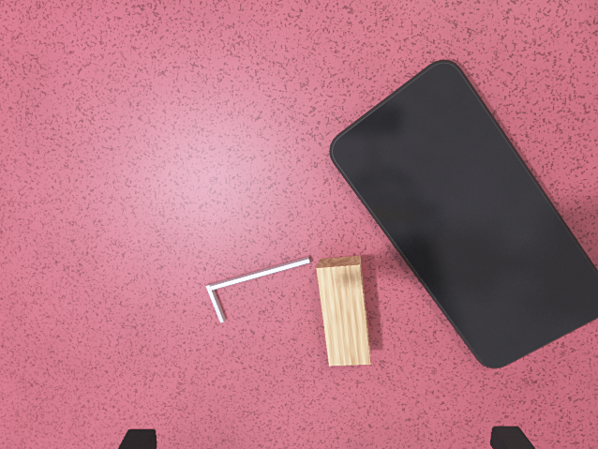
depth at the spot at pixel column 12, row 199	26.9 cm
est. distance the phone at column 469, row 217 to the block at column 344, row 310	8.3 cm
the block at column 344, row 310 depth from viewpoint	23.4 cm
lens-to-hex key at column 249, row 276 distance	25.2 cm
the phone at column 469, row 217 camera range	22.0 cm
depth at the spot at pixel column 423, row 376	25.4 cm
